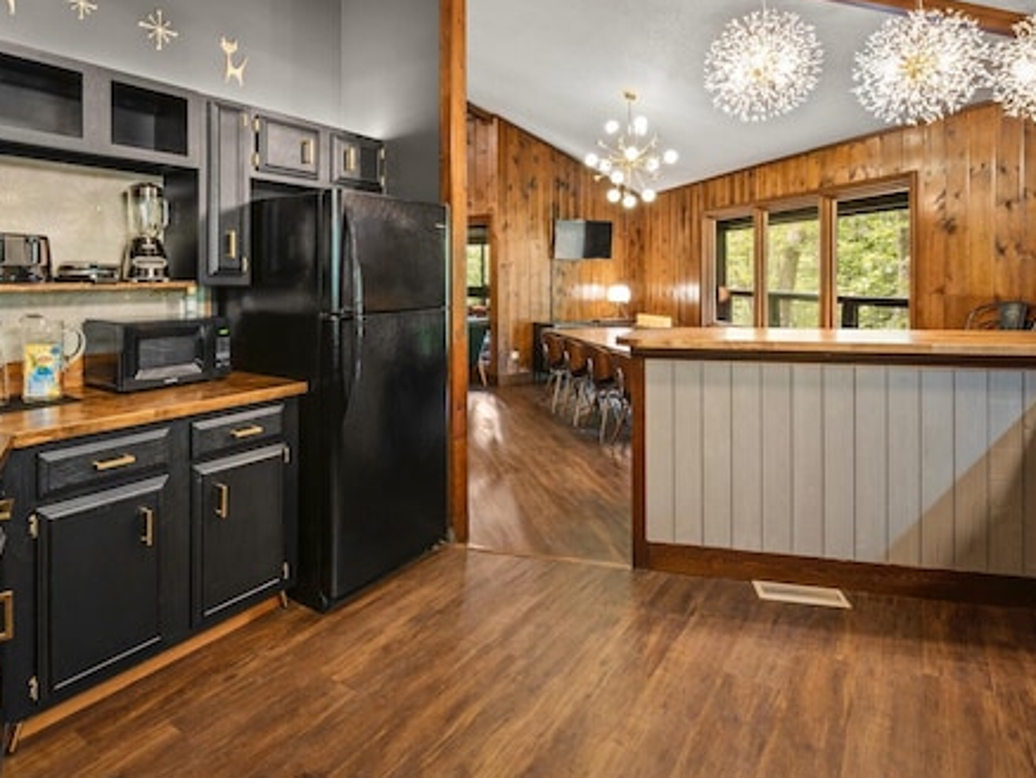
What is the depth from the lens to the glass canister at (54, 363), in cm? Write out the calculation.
Edge pixels: (42, 314), (42, 403)
True size parallel to the image plane ≈ 30.3 cm
Apparent size = 403 − 314 = 89 px
Focal length ≈ 700 px
Distance from the camera = focal length × true size ÷ apparent size = 700 × 30.3 ÷ 89 = 238.3 cm
